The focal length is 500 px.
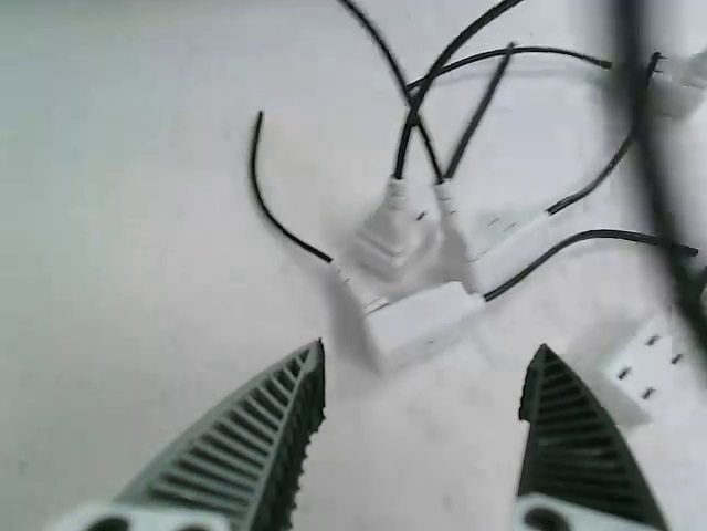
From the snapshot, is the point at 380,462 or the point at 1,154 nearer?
the point at 380,462

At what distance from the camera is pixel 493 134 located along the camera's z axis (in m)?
0.30

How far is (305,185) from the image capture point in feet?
0.99

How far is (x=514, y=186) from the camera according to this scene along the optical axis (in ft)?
0.93

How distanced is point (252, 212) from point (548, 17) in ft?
0.78

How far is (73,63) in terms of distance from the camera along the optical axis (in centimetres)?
38.6

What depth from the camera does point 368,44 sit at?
35.2 centimetres

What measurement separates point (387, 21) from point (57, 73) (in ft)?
0.83

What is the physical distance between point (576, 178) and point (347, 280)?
14.1 cm

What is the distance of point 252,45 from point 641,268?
0.30m

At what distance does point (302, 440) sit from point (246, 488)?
0.078ft

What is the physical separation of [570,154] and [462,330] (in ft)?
0.41

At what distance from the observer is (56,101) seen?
369mm

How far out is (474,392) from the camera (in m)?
0.24

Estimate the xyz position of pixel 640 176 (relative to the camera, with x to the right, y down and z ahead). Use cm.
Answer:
(15.8, -5.1, 27.7)

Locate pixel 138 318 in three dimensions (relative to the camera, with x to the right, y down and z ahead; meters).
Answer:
(-0.120, 0.027, 0.279)

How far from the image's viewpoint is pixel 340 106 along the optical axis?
32.5 centimetres

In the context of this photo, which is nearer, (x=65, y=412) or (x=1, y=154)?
(x=65, y=412)

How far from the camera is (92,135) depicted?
34.9 centimetres

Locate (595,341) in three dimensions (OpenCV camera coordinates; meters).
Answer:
(0.117, 0.035, 0.243)
